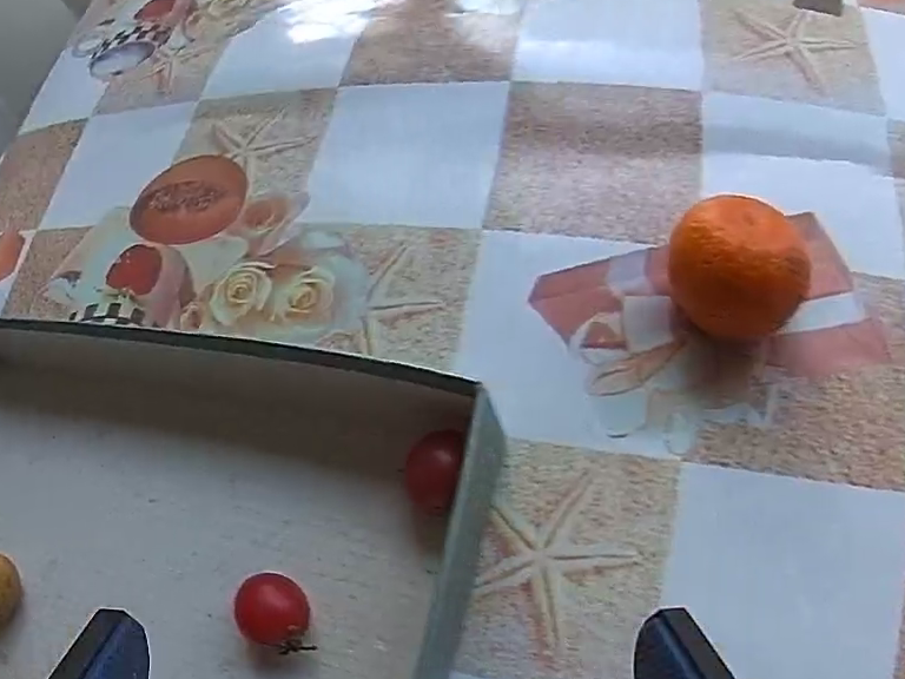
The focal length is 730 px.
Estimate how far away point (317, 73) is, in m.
0.260
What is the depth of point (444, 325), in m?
0.208
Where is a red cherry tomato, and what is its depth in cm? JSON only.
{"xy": [272, 605], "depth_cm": 17.6}
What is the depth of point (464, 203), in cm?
22.0
